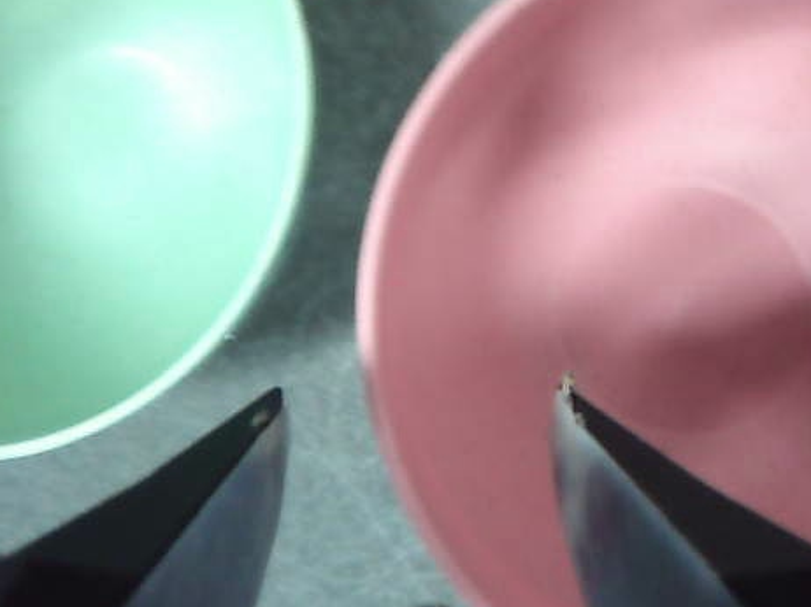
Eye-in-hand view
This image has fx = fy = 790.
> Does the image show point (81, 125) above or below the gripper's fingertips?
Above
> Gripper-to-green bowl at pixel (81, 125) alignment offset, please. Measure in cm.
Left: 10.2 centimetres, up: 2.3 centimetres
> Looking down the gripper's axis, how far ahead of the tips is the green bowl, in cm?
12.2 centimetres
